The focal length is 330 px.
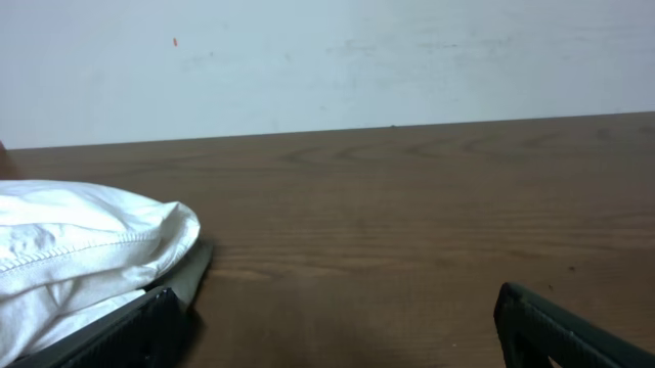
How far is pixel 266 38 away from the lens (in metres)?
0.525

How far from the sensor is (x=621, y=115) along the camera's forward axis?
0.625m

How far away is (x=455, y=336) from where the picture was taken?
26.1 cm

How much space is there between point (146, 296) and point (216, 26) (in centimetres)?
52.6

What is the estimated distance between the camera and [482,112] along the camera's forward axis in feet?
2.005

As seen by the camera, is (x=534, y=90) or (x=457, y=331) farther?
(x=534, y=90)

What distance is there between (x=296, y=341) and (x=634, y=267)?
324 mm

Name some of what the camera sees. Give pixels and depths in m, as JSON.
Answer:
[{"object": "pale wall", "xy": [328, 61], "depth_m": 0.549}, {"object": "white garment", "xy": [83, 257], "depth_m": 0.195}, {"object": "wooden table", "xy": [430, 205], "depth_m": 0.409}]

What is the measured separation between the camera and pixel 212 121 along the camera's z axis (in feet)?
1.933

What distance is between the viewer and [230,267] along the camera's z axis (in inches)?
13.13

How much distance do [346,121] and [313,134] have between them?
6.4 centimetres

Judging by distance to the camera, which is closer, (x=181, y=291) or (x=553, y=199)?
(x=181, y=291)

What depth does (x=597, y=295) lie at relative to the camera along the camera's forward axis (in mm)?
289

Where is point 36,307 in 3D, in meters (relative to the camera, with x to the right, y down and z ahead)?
(-0.151, 0.063, 0.169)

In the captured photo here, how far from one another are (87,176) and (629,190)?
0.758 meters

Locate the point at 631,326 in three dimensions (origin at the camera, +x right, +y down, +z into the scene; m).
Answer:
(0.241, 0.113, 0.263)

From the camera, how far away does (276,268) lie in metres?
0.330

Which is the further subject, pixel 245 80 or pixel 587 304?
pixel 245 80
